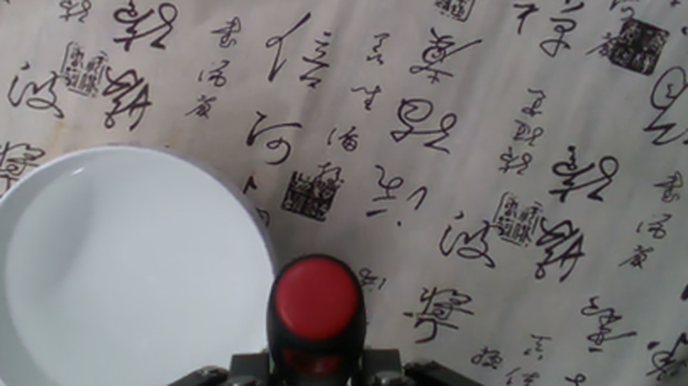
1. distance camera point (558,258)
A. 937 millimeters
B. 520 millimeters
B. 520 millimeters
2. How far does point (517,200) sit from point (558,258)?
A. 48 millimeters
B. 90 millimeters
A. 48 millimeters
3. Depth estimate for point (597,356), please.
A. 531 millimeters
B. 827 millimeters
A. 531 millimeters
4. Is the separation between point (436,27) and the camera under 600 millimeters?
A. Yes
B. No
A. Yes
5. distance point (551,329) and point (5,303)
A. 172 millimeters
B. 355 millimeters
B. 355 millimeters
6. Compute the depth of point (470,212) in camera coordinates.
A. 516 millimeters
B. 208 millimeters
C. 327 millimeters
A. 516 millimeters
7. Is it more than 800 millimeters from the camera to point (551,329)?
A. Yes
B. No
B. No
